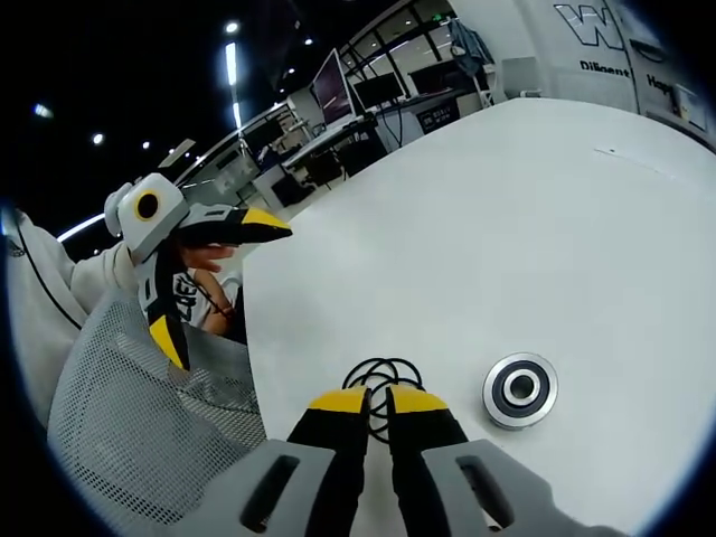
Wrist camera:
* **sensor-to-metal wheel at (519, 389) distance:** 0.090m.
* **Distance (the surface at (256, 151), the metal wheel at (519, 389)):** 3.859m.
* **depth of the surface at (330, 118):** 0.714m.
